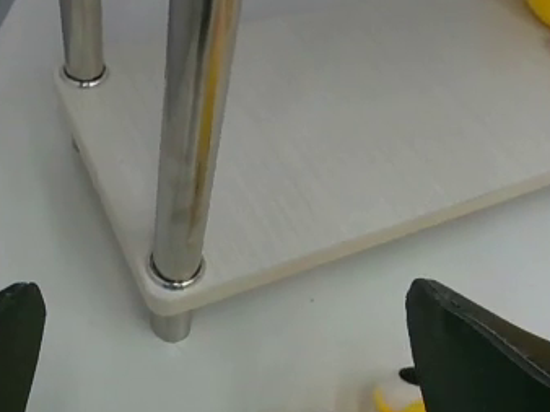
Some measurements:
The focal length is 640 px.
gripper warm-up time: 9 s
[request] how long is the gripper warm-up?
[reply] The gripper warm-up is 9 s.
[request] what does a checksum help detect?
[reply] Data corruption or errors
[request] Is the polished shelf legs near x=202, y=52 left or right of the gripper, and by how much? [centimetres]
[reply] Left by 0.7 cm.
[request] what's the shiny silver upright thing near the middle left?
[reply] It's a polished metal tube holding up the shelf.
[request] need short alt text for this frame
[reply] Corner of a low shelf between gripper fingers
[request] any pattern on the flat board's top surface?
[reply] Yes, it has a faint, fine streaky grain.
